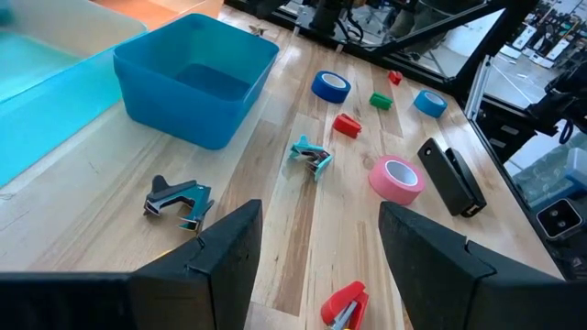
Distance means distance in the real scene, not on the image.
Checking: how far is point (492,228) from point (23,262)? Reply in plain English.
distance from point (492,228) to point (23,262) is roughly 18.4 inches

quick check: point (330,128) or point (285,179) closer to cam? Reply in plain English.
Comparing point (330,128) with point (285,179), the nearer to the camera is point (285,179).

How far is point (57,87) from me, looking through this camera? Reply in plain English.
The picture puts point (57,87) at a depth of 8.6 inches.

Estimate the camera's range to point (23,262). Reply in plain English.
Point (23,262) sits 7.3 inches from the camera.

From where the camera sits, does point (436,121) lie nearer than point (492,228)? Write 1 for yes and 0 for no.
0

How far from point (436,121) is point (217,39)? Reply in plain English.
distance from point (217,39) to point (436,121) is roughly 16.8 inches

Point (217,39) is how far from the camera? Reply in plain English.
The estimated depth of point (217,39) from the camera is 16.3 inches.

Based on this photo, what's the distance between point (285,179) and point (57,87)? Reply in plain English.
Straight-line distance, point (285,179) to point (57,87): 8.2 inches.

